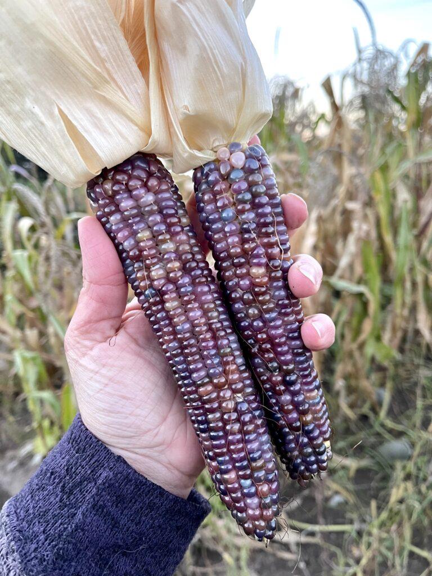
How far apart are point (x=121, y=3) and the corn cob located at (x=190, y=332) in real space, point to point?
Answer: 6.0 in
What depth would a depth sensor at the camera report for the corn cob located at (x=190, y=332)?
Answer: 11.0 in
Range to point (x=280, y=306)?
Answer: 11.5 in
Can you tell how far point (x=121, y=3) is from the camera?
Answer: 10.9 in
